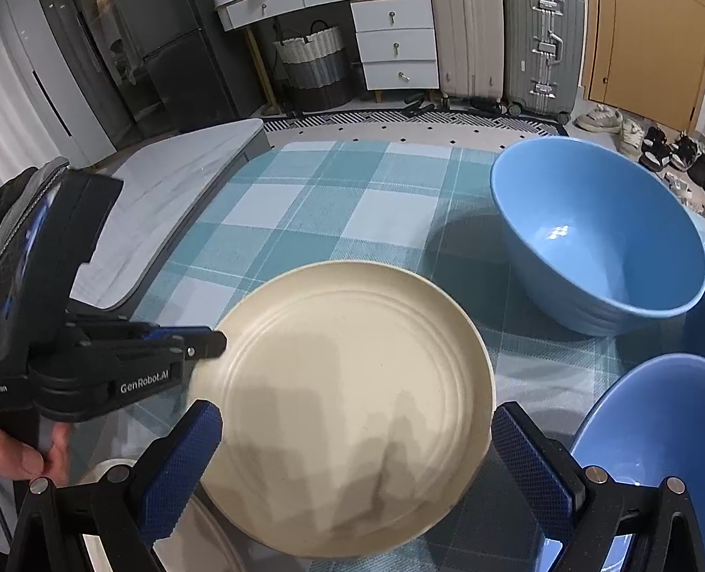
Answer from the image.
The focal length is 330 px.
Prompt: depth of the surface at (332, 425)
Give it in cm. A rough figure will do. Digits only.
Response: 19

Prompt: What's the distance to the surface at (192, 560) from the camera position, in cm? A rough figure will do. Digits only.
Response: 14

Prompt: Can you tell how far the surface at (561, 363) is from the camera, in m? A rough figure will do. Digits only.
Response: 0.19

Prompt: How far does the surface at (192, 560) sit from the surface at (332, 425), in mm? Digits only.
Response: 140

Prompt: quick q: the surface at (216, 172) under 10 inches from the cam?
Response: no

